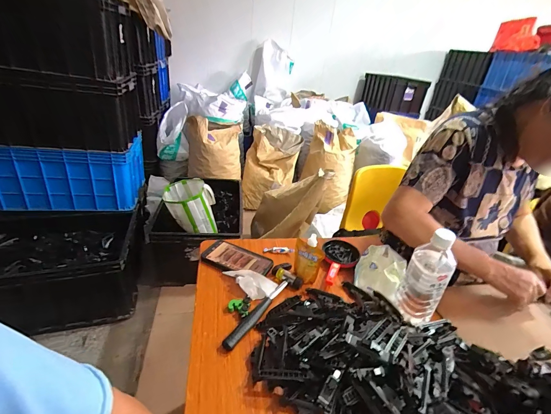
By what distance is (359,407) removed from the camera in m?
0.401

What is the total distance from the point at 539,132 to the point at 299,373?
0.713 m

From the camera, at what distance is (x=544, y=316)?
0.645 m

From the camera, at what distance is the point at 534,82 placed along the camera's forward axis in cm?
64.0

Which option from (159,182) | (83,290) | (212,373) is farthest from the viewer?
(159,182)

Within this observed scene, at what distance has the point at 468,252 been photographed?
25.05 inches

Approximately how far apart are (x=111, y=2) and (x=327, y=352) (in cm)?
160.1

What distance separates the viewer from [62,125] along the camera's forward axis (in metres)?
1.335

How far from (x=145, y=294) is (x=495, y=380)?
4.455 feet

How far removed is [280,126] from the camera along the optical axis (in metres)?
2.342

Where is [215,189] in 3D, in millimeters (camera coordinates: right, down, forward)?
(-388, -116, 1866)

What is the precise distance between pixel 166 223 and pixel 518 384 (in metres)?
1.415

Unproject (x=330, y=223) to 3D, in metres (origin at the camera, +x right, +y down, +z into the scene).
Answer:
(0.344, 0.101, 1.791)

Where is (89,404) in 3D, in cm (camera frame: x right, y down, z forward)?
(-16.6, 17.7, 25.7)

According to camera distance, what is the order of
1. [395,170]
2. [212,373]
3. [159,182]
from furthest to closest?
[159,182] → [395,170] → [212,373]

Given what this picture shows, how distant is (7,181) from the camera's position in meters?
1.331

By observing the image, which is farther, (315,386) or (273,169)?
(273,169)

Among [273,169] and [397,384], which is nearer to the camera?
[397,384]

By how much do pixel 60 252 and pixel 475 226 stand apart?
163.8 centimetres

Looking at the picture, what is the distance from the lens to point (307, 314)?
53.5 centimetres

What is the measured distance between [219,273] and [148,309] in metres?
0.860

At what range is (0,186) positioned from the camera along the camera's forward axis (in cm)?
133.6

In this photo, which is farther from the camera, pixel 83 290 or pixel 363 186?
pixel 83 290
